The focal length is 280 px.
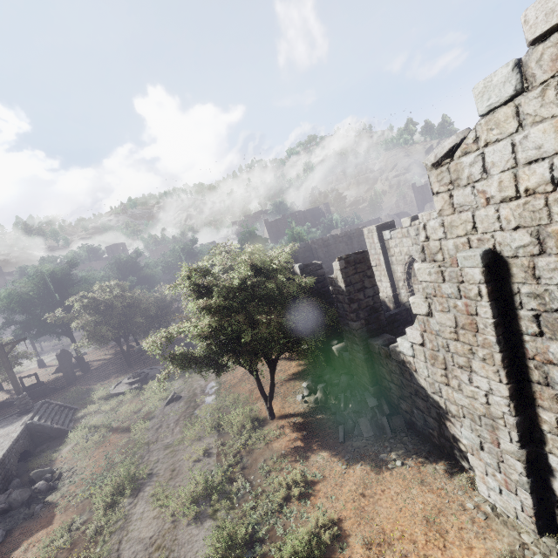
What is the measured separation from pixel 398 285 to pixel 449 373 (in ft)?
30.8

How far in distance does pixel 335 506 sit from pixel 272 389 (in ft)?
17.4

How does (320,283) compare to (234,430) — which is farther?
(320,283)

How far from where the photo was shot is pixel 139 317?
27.8 m

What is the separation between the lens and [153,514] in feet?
29.9

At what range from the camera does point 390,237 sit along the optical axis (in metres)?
15.2

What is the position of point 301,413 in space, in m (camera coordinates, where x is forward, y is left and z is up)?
(12.21, -0.97, -5.90)

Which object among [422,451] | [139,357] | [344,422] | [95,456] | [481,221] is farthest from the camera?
[139,357]

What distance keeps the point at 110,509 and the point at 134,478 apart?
4.51 feet

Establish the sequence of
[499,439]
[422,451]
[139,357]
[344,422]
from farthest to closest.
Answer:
[139,357] > [344,422] > [422,451] > [499,439]

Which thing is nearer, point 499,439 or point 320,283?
point 499,439

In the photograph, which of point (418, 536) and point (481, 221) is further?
point (418, 536)

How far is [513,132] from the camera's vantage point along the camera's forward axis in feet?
13.7

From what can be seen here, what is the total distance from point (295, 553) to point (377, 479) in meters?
2.94

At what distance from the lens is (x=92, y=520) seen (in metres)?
9.72

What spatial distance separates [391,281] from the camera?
15984mm

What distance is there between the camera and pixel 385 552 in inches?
242

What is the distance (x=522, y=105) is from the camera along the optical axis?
3963 millimetres

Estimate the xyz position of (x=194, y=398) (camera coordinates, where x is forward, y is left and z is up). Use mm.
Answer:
(16969, 5117, -7238)

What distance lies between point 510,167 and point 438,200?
4.61ft

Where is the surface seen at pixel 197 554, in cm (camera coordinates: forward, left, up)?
(728, 213, -718)

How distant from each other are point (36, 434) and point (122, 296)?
12.9 m

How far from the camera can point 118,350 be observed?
37.4m
